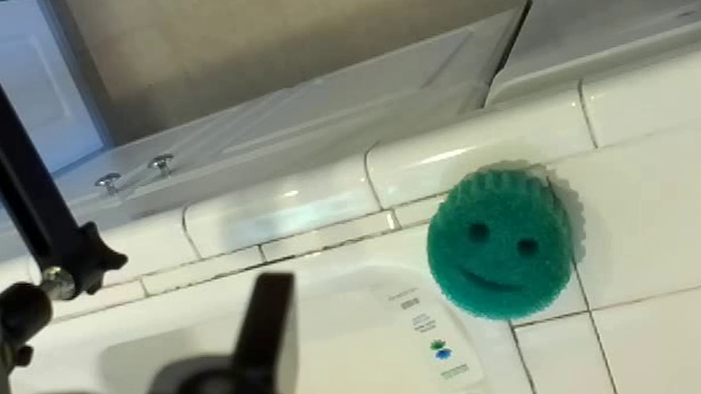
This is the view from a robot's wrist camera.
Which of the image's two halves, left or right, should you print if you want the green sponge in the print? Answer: right
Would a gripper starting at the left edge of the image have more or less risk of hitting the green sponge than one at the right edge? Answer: less
